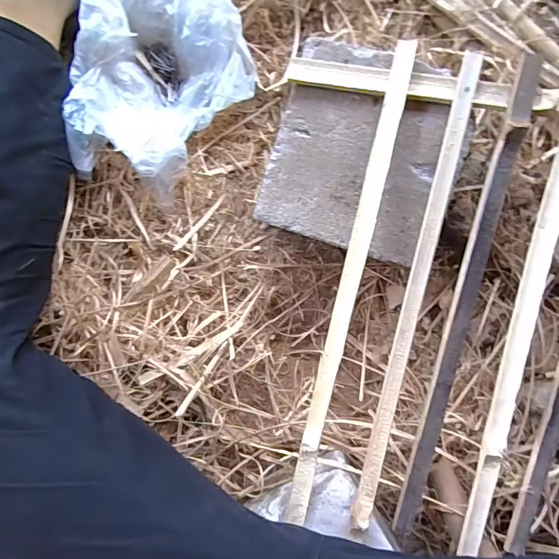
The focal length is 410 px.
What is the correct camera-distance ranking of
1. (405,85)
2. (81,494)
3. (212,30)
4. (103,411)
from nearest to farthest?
(81,494) < (103,411) < (405,85) < (212,30)

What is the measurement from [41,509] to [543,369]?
530mm

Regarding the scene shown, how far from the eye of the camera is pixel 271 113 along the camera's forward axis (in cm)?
53.1

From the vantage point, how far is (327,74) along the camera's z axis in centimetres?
43.2

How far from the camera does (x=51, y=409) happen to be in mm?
357

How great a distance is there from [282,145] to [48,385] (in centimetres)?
33.2

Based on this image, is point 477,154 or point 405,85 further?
point 477,154

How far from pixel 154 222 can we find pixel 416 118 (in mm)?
339

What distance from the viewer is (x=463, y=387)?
505 mm

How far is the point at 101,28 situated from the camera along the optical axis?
1.549 ft

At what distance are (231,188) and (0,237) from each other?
262 millimetres

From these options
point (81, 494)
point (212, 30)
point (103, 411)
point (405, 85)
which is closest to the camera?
point (81, 494)

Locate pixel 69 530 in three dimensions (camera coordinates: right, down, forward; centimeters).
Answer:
(-16.9, 20.2, 33.2)

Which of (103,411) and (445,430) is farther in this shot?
(445,430)

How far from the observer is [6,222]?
15.72 inches

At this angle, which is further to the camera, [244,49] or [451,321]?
[244,49]

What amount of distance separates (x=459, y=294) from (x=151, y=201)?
0.384 meters

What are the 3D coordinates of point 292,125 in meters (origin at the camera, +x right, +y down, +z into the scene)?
(0.014, -0.168, 0.451)

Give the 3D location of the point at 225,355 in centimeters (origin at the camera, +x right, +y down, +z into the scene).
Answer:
(-6.7, 9.4, 51.0)

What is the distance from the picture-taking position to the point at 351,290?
1.425ft

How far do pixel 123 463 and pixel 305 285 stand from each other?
0.294m

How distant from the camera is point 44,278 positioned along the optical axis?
1.444 feet

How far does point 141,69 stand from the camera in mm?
525
